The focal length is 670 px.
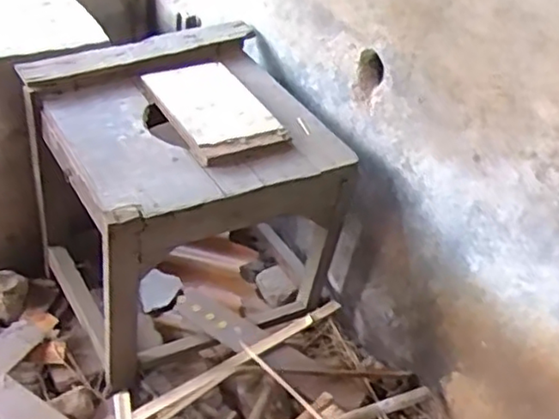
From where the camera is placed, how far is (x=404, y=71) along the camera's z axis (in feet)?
3.37

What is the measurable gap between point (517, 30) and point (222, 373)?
70.6 cm

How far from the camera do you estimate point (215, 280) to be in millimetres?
1412

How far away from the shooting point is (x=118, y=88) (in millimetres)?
1127

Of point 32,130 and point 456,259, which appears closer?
point 456,259

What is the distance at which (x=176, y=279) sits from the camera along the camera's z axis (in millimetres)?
1361

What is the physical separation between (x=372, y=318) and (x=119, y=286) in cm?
52.0

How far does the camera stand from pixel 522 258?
36.65 inches

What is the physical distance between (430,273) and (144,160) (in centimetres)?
49.1

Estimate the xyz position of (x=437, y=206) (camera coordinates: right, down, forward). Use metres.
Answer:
(0.245, -0.005, 1.044)

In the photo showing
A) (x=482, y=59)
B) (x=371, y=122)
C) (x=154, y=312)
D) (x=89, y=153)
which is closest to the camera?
(x=482, y=59)

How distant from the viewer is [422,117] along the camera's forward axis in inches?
40.43

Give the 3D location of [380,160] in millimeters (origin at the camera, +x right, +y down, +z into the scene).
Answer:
(168, -82, 1115)

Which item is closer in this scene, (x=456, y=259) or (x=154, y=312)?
(x=456, y=259)

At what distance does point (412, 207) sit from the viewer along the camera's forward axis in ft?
3.58

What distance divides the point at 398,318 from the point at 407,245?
172 millimetres

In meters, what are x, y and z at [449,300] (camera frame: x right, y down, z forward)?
(0.273, 0.146, 1.082)

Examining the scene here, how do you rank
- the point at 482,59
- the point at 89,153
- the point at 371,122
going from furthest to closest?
1. the point at 371,122
2. the point at 89,153
3. the point at 482,59

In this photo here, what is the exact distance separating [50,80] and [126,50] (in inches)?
6.76

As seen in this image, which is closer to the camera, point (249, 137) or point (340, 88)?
point (249, 137)

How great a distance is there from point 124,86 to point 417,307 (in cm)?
63.3

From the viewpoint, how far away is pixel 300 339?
1.30 m

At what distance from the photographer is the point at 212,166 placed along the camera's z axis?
1.01 metres
